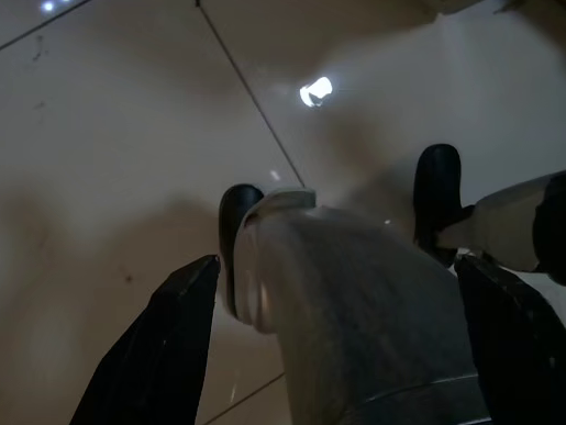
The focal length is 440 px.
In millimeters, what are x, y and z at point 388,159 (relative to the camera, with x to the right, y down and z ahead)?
(148, -74, 614)

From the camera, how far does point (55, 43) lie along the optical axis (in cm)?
55.1

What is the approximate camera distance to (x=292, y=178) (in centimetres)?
60.4

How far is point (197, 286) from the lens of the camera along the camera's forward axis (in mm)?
99

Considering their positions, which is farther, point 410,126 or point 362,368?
point 410,126

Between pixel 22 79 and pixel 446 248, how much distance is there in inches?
22.80

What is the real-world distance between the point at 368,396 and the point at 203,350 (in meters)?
0.04

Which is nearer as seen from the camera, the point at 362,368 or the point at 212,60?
the point at 362,368

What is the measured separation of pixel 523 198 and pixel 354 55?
317mm

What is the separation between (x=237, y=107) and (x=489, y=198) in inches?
13.01

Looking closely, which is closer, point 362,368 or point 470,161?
point 362,368

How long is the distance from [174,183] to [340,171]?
22.4cm

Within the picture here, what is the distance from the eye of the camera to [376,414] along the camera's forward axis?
4.07 inches

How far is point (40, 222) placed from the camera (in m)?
0.57

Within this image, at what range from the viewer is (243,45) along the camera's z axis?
0.57 m

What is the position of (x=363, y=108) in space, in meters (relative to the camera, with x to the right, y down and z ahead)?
(0.110, -0.143, 0.601)

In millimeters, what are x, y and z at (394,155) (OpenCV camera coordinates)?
(156, -80, 614)

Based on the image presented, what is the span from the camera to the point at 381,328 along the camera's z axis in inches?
4.96

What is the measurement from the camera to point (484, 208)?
1.459 feet

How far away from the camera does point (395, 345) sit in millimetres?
119

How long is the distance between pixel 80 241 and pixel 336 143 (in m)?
0.36
